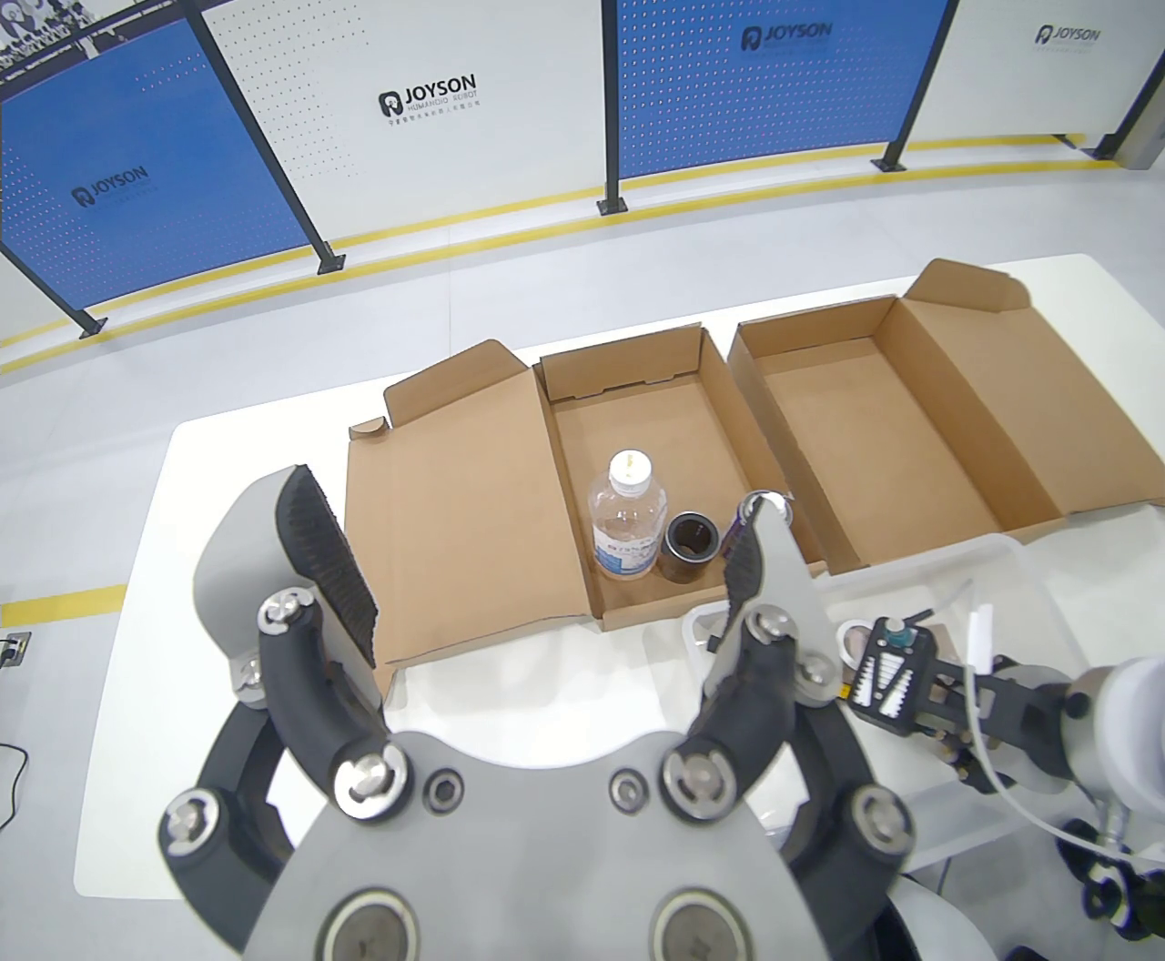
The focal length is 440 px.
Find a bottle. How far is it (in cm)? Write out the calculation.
Pixel: (629, 501)
Opposite edges: (592, 519), (666, 509)
Size in pixels = sqrt((666 - 592)^2 + (519 - 509)^2) = 75 px
Actual size ≈ 6.0 cm
Depth = focal length * actual size / size in pixels = 440 * 6.0 / 75 = 35.2 cm
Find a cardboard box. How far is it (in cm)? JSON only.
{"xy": [467, 499], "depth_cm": 48.2}
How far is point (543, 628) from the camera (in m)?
0.416
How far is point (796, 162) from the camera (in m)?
2.209
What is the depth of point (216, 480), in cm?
58.9
